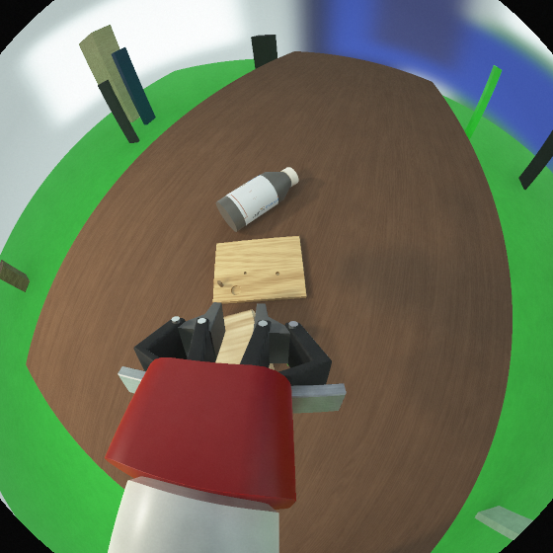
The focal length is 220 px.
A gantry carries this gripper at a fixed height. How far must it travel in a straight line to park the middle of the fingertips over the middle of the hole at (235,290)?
7.1 cm
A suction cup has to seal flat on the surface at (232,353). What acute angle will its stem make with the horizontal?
90 degrees
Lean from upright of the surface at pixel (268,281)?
90 degrees
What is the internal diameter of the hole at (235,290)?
1.3 cm
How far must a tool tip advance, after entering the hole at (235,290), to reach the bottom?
0.3 cm
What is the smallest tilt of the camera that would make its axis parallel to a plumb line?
23 degrees
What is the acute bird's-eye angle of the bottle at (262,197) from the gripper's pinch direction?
40 degrees
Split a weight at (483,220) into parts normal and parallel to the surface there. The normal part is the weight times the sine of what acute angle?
90 degrees
